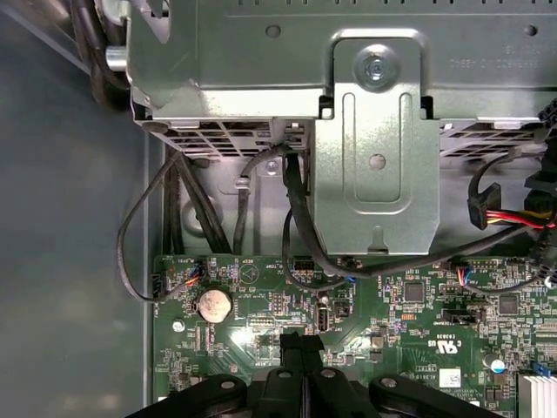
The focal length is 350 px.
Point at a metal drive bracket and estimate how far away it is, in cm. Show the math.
Position in the image: (374, 152)
Edges: (375, 38), (375, 252)
Span in the image = 252 - 38 = 214 px
Physical span ~ 8.3 cm
Distance from the camera = focal length * physical span / span in the image = 350 * 8.3 / 214 = 13.6 cm
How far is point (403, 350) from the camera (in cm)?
21.1
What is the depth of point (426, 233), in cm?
13.1
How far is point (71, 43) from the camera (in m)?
0.133
